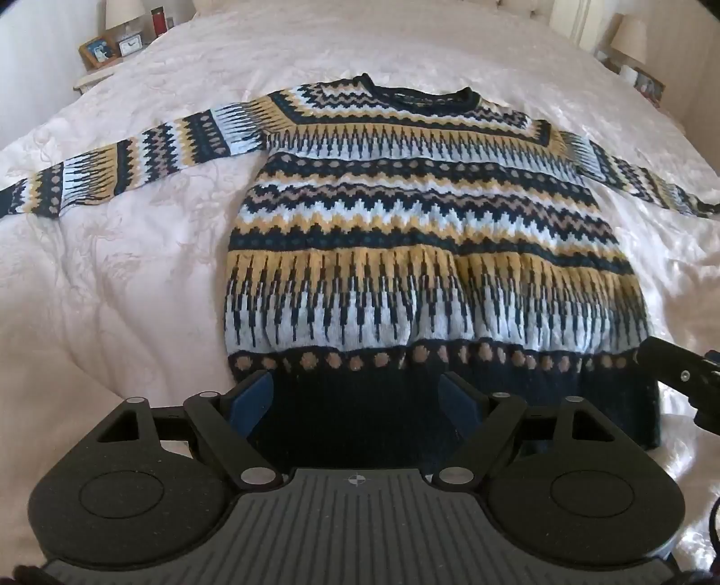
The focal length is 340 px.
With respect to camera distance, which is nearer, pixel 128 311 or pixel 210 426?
pixel 210 426

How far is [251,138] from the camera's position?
334 millimetres

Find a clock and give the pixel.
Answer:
(131, 43)

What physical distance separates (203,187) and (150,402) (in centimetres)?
20.7

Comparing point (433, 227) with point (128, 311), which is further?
point (433, 227)

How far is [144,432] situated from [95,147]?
49.6 cm

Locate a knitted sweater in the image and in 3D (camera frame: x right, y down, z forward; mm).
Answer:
(418,211), at (52, -76, 273)

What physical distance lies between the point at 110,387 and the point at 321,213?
0.211m

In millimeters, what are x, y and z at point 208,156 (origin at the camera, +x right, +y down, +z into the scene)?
(-159, -158, 317)

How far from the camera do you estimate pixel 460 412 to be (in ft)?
0.369

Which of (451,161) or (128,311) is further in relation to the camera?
(451,161)

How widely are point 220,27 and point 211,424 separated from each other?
1.063 meters

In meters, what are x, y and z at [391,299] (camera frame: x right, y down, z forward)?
(0.024, -0.002, 0.230)

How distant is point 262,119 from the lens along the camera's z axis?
364mm

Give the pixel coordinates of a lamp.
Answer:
(123,14)

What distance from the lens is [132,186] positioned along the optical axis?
29.5cm

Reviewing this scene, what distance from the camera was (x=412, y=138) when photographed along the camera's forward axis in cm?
35.5

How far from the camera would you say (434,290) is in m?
0.233

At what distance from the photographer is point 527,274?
9.45 inches

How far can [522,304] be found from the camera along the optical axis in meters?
0.229

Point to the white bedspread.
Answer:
[134,269]
